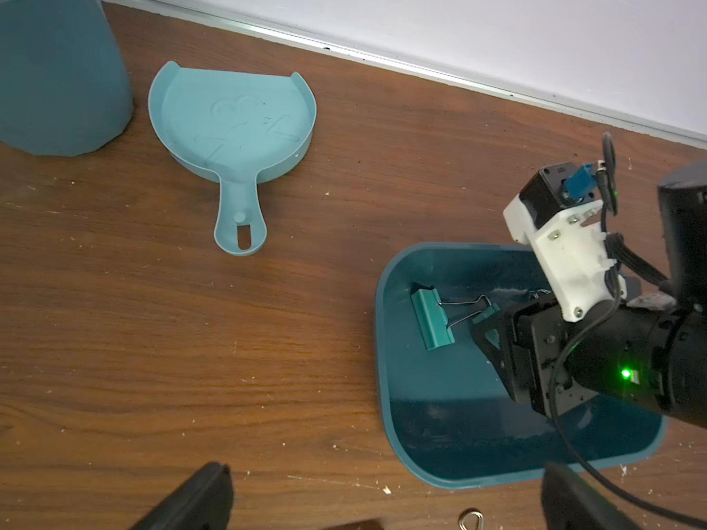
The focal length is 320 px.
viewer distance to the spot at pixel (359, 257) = 12.4 inches
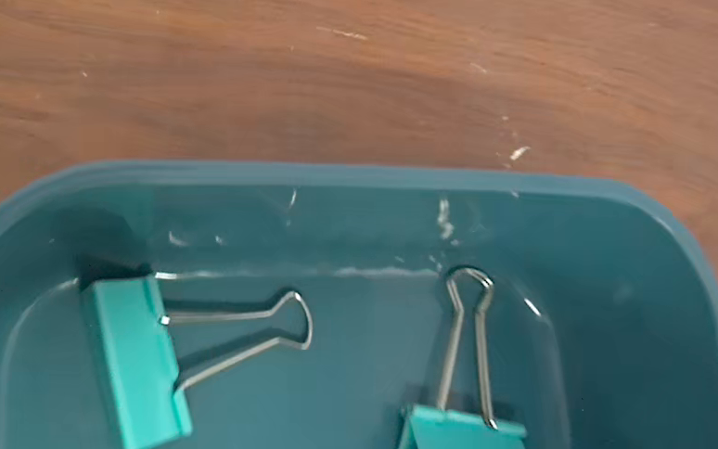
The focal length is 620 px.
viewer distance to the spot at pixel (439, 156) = 11.2 inches
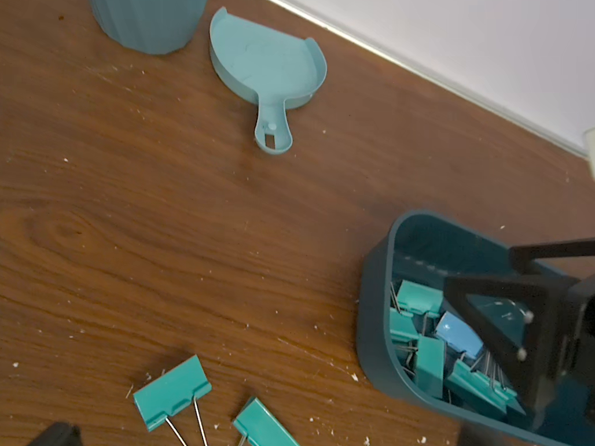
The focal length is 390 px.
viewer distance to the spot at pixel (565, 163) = 26.1 inches
